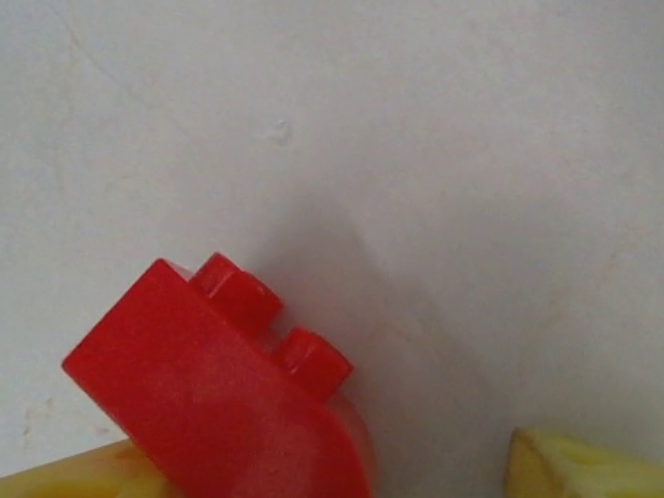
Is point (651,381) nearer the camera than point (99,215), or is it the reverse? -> point (651,381)
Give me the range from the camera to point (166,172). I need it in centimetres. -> 11.0
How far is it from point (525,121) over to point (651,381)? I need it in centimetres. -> 4.6
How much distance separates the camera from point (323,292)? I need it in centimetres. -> 10.2
